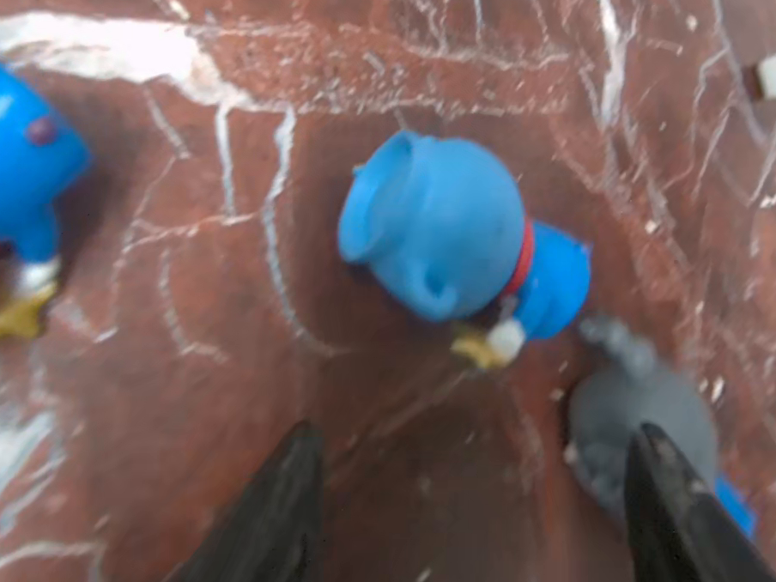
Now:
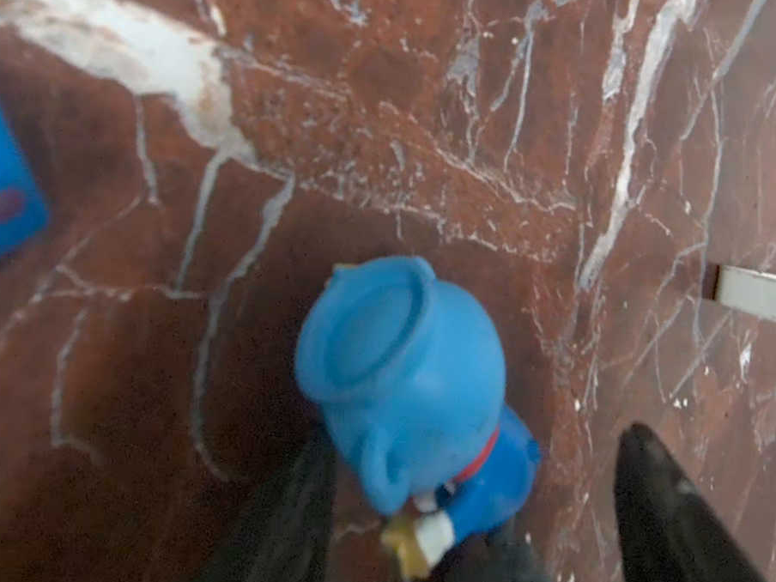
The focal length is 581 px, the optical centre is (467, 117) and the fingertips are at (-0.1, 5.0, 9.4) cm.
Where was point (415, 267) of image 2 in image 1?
[405, 134]
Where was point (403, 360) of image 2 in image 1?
[408, 198]
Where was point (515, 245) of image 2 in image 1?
[521, 105]
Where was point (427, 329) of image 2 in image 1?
[419, 169]
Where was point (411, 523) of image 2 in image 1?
[483, 334]
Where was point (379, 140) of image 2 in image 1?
[352, 56]
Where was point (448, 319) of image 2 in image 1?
[438, 159]
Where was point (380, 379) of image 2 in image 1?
[396, 220]
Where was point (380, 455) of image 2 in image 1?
[419, 278]
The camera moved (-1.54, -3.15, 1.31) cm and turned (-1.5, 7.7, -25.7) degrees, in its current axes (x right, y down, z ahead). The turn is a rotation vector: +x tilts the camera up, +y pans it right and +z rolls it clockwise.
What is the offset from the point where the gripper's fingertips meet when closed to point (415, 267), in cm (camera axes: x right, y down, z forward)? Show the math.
Match in image 1: (405, 134)
Lens distortion: small
With the camera's turn undone = (405, 134) rotated by (1.5, -7.7, 25.7) degrees = (329, 73)
Shift in y = 73 - 267 = -194 px
Pixels from centre = 73 - 117 = -44 px
Depth = (focal length * move down - pixels from centre * move ahead) / shift = (581 * (-3.15) - (-44) * 1.31) / (-194) = (-1830.15 - (-57.64)) / (-194) = -1772.51 / (-194) = 9.1 cm
Right of the camera ≈ -0.8 cm
Down from the camera ≈ 2.2 cm
Offset = (right, down, depth) - fingertips = (-0.8, 2.2, 9.1) - (-0.1, 5.0, 9.4) = (-0.7, -2.8, -0.3) cm
Would the fingertips close on that exact spot? no
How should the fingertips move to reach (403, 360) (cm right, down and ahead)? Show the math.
Match in image 1: (408, 198)
Lens distortion: small
With the camera's turn undone = (408, 198) rotated by (1.5, -7.7, 25.7) degrees = (303, 133)
Shift in y = 133 - 360 = -227 px
Pixels from centre = 133 - 117 = 16 px
Depth = (focal length * move down - pixels from centre * move ahead) / shift = (581 * (-3.15) - 16 * 1.31) / (-227) = (-1830.15 - 20.96) / (-227) = -1851.11 / (-227) = 8.2 cm
Right of the camera ≈ -0.9 cm
Down from the camera ≈ 3.2 cm
Offset = (right, down, depth) - fingertips = (-0.9, 3.2, 8.2) - (-0.1, 5.0, 9.4) = (-0.8, -1.8, -1.2) cm
Would the fingertips close on that exact spot? no
